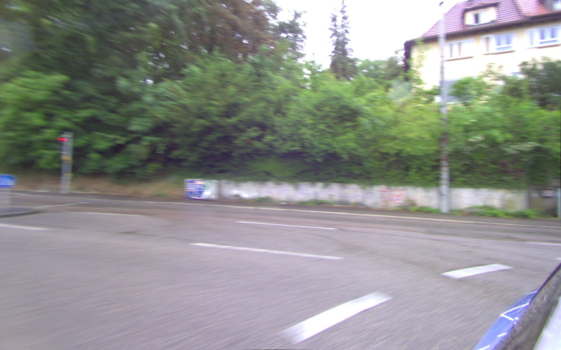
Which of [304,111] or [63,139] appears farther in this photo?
[63,139]

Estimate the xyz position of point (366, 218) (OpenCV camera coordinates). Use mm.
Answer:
(3300, 1680, 10707)

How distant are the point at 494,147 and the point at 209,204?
41.9 feet

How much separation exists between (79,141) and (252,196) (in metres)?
10.5

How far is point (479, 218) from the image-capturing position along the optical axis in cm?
1113

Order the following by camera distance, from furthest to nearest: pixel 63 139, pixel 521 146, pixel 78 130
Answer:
pixel 78 130 → pixel 63 139 → pixel 521 146

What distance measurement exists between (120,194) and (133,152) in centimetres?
268

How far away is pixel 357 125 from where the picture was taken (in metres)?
13.8

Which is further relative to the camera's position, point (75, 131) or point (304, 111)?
point (75, 131)

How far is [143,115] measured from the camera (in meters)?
17.1

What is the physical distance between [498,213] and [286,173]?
31.4ft

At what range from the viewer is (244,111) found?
14514 mm

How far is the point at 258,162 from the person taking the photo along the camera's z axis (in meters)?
15.7

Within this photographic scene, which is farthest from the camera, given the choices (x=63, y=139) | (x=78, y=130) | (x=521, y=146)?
(x=78, y=130)

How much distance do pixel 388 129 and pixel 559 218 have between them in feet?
24.2

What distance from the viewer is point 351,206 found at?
14113 mm

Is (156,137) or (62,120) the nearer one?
(62,120)

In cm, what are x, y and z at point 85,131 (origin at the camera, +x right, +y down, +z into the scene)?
(-1200, -243, 1817)

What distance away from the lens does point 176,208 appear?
12340 millimetres

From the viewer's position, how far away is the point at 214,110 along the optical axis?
13.3 meters

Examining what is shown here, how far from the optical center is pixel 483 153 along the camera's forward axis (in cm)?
1245

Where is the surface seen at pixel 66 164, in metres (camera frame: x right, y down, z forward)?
(-12.72, -0.44, 17.56)

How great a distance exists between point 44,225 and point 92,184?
11968mm
